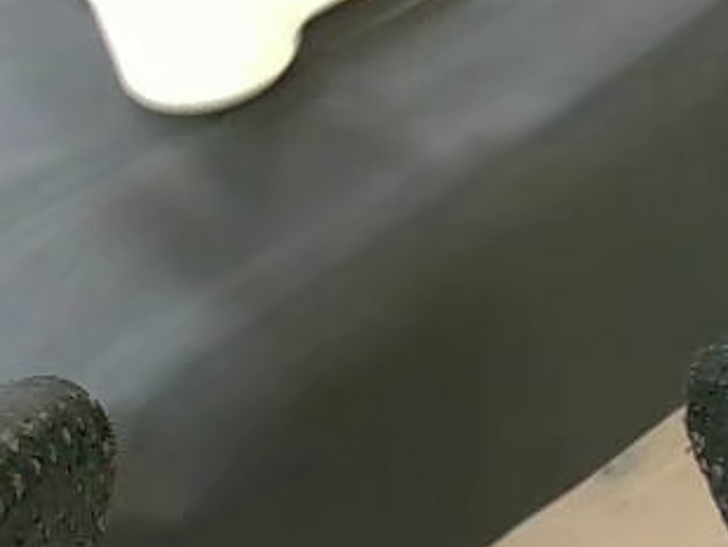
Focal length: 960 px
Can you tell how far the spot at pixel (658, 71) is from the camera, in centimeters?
23.1 centimeters, roughly.
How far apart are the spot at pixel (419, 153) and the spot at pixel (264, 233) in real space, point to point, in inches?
Straight line: 1.6 inches.
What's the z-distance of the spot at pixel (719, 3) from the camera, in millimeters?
242 millimeters or so.
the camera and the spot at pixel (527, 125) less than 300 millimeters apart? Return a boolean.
true
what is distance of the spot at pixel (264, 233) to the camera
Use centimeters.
Depth: 20.4 centimeters.
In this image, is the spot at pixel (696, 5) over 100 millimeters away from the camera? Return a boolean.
true
